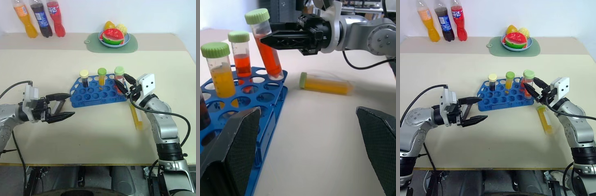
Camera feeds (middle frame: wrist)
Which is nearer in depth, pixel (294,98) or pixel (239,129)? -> Looks like pixel (239,129).
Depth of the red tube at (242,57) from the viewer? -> The red tube at (242,57) sits about 28.9 cm away.
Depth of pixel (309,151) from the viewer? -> 22.3 cm or so.
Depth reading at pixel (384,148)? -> 7.3 cm or so.
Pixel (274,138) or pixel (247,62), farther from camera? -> Pixel (247,62) is more distant.
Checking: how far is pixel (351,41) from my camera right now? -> About 28.4 cm from the camera.
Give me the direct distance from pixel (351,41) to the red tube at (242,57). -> I'd say 19.8 cm.
